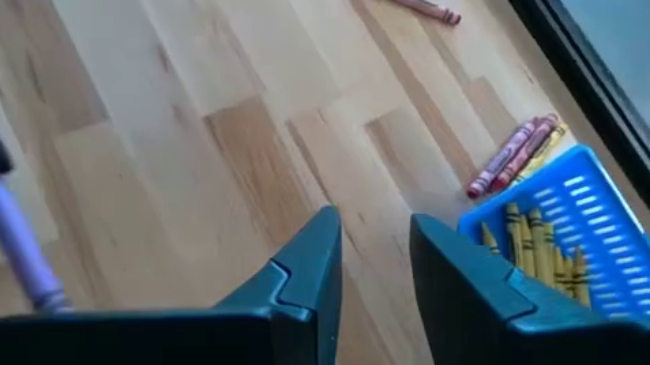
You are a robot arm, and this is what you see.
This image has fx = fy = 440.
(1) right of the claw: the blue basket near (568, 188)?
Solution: yes
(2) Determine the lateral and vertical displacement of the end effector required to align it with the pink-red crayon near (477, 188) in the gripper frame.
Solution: 7.8 centimetres to the right, then 7.0 centimetres down
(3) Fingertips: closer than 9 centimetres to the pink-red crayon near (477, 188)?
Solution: no
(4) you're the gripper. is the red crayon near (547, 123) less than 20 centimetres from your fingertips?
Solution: no
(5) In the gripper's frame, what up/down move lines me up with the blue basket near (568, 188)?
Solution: 6.5 centimetres down
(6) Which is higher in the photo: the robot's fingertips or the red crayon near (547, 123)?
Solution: the red crayon near (547, 123)
